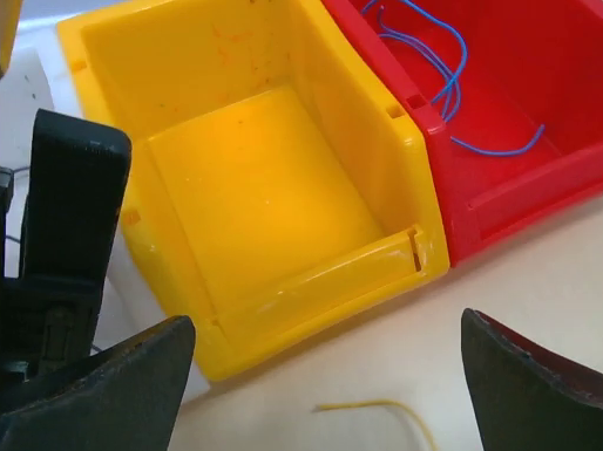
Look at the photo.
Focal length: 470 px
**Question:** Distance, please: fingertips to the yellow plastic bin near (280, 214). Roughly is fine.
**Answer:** Roughly 0.12 m.

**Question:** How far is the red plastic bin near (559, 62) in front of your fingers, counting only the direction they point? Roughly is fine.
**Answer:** Approx. 0.16 m.

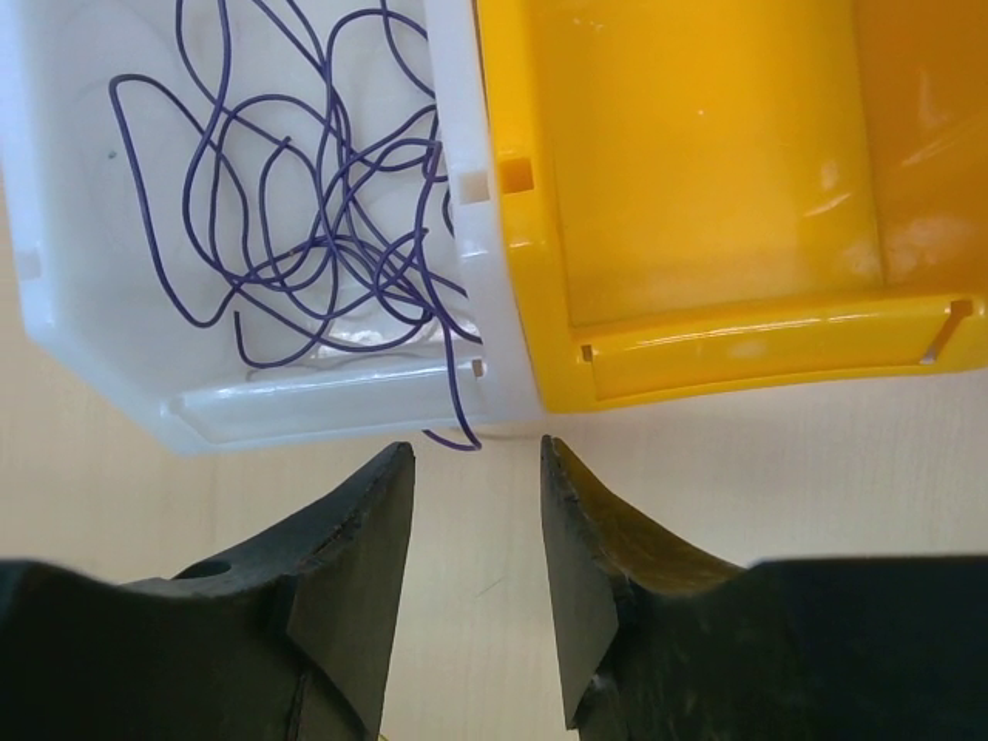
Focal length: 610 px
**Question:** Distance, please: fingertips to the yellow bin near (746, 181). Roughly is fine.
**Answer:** Roughly 0.13 m.

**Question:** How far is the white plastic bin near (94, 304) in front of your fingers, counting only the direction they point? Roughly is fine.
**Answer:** Approx. 0.04 m.

